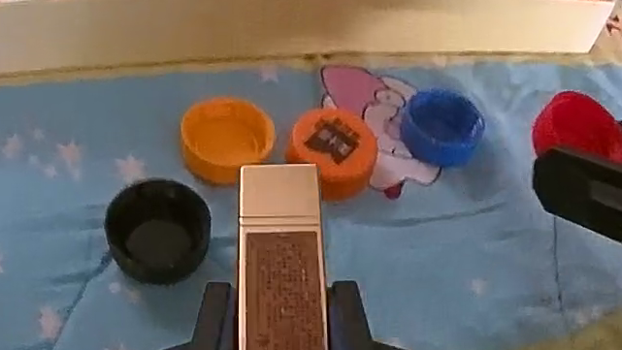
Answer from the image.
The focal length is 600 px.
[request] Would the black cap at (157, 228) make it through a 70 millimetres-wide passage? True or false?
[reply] True.
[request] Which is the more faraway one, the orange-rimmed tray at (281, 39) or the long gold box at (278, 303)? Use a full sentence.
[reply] Comparing how far the orange-rimmed tray at (281, 39) and the long gold box at (278, 303) are from the camera, the farther is the orange-rimmed tray.
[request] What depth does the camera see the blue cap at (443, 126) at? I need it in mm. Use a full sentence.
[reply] The blue cap at (443, 126) appears at a camera distance of 217 millimetres.
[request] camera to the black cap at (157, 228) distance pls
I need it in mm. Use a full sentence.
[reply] The black cap at (157, 228) is at a depth of 169 millimetres.
